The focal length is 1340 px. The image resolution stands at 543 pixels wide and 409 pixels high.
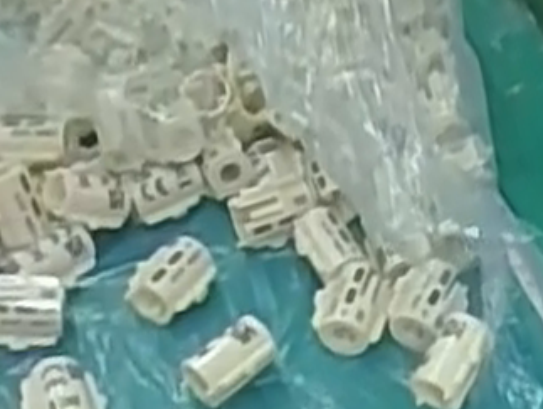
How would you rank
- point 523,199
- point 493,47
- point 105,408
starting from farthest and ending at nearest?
point 493,47
point 523,199
point 105,408

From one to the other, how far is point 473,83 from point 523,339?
3.53 inches

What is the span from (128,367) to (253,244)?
4.8cm

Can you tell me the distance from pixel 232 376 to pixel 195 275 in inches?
1.49

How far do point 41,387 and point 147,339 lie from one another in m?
0.038

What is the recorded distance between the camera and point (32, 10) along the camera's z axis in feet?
1.452

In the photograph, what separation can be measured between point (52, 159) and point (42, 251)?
30 millimetres

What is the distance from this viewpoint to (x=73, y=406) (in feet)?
1.069

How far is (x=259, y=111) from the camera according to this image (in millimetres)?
386

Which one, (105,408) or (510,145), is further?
(510,145)

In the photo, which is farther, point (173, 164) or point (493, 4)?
point (493, 4)

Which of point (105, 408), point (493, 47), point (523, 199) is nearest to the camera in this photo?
point (105, 408)

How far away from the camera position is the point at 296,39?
0.319 m

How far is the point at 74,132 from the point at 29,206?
0.039m

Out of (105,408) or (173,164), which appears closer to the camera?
(105,408)

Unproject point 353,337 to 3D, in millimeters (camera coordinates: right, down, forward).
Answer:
(21, 34, 341)

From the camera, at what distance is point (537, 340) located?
311 millimetres

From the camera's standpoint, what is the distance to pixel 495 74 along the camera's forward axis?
0.413m

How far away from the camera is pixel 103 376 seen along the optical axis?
348 mm

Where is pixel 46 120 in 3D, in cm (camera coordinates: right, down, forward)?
(-6.3, -2.4, 38.1)

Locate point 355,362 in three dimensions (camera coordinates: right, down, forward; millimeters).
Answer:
(22, 40, 342)

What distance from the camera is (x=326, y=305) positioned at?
0.344 metres

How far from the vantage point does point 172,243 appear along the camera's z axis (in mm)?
362
